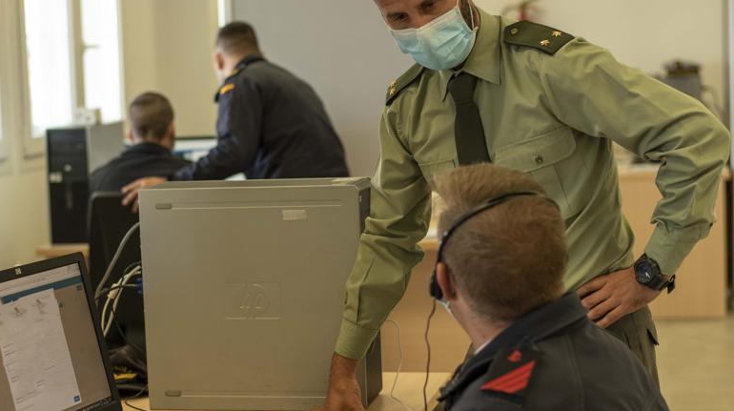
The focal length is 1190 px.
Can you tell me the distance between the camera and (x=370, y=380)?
232cm

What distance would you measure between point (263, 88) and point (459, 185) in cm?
327

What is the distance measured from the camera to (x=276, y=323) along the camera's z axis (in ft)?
7.32

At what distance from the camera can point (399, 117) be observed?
220 cm

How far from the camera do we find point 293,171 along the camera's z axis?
470 centimetres

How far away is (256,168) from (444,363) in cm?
117

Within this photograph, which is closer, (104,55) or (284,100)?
(284,100)

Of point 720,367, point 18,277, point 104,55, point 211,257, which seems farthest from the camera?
point 104,55

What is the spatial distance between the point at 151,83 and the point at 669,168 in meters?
5.65

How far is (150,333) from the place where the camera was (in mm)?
2277

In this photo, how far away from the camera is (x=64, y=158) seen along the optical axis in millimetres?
4875

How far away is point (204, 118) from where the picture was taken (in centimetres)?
741

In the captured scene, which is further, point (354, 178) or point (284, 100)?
point (284, 100)

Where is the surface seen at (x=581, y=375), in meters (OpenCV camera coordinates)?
(0.25, 0.20, 1.40)

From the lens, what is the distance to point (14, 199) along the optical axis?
5553 mm

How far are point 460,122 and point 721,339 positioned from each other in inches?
167

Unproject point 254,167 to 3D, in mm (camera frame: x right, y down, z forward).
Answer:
(-458, -156, 4833)

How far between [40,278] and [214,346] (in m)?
0.44

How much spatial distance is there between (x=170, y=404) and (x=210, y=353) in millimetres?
137

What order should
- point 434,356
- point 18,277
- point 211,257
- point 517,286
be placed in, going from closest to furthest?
1. point 517,286
2. point 18,277
3. point 211,257
4. point 434,356

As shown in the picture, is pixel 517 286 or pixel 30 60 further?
pixel 30 60

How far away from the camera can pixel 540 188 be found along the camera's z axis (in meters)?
1.50

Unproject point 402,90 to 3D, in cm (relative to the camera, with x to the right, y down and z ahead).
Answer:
(7, -21, 221)
